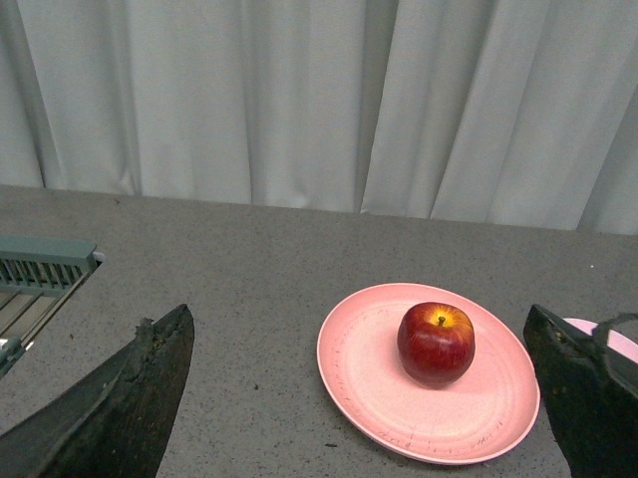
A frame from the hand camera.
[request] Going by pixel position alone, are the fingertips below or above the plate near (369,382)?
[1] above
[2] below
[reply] 1
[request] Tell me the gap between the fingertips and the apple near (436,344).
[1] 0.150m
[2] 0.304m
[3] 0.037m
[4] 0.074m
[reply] 2
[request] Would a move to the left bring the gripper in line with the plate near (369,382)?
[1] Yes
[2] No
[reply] 2
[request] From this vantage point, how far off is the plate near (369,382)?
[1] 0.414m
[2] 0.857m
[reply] 1
